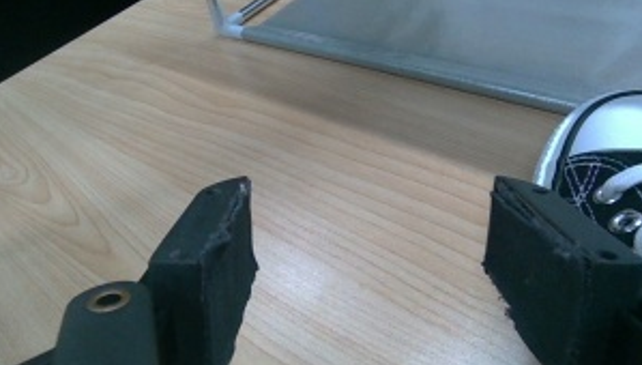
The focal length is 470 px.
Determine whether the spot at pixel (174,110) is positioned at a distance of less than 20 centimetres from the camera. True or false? False
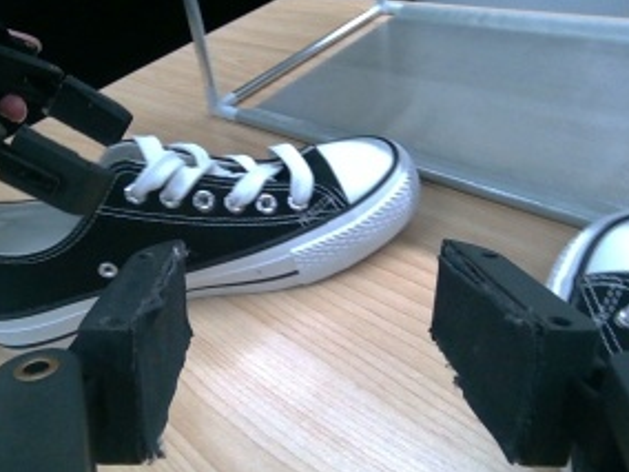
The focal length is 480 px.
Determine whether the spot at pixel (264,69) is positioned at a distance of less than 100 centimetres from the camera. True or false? True
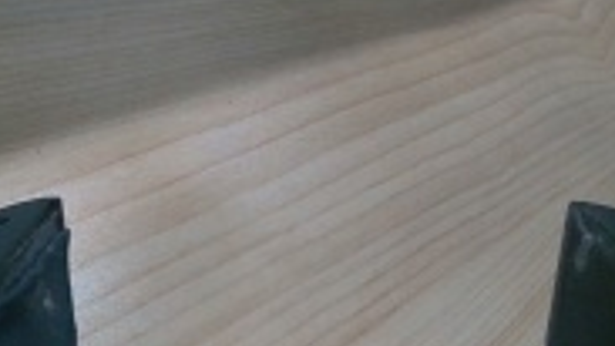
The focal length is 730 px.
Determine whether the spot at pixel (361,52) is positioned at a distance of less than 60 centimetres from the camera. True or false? True
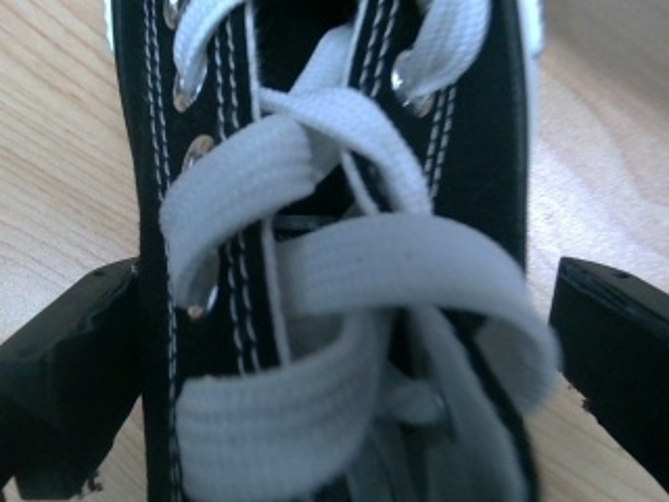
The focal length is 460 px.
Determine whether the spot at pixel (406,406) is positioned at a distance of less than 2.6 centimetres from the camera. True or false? False
